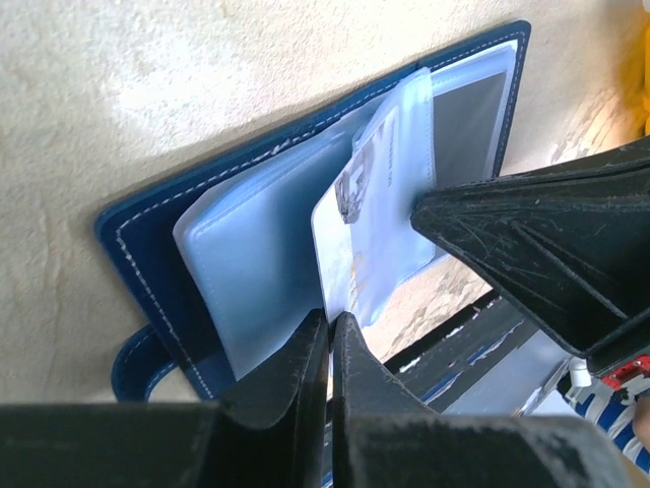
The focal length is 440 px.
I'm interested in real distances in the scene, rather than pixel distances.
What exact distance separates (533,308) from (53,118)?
0.152 meters

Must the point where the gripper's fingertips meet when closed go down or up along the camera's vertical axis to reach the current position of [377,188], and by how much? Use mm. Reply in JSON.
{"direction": "up", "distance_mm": 44}

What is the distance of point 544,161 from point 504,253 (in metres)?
0.126

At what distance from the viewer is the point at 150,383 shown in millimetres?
133

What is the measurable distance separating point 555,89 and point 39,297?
22.7cm

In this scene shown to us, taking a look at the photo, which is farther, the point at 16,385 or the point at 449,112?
the point at 449,112

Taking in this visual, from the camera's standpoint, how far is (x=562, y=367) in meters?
0.795

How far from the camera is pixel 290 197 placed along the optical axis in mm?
123

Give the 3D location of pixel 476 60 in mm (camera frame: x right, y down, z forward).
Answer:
(54, -65, 151)

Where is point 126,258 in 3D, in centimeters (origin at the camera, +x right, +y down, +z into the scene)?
(-4.6, 0.3, 10.5)

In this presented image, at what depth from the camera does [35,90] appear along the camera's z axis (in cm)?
8.0

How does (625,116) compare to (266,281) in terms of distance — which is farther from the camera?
(625,116)

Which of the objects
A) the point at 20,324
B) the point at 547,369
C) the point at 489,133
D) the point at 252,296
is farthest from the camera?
the point at 547,369

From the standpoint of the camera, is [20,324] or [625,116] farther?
[625,116]

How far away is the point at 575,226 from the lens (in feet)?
0.453

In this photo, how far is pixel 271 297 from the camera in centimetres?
13.9

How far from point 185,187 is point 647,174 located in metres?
0.134

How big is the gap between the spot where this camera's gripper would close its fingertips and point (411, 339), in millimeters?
126

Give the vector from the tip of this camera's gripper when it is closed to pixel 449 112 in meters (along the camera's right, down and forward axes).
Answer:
(0.043, -0.074, 0.008)

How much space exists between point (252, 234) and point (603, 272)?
4.59 inches

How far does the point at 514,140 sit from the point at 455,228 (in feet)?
0.267

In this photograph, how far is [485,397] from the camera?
0.460 m

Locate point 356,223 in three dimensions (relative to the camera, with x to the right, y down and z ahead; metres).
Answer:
(0.010, -0.007, 0.138)

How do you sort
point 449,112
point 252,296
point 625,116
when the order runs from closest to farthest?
point 252,296
point 449,112
point 625,116

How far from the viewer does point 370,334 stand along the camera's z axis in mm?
220

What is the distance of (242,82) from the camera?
0.341ft

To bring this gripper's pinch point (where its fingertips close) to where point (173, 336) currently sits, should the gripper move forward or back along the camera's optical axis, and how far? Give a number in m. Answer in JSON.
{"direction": "back", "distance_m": 0.022}
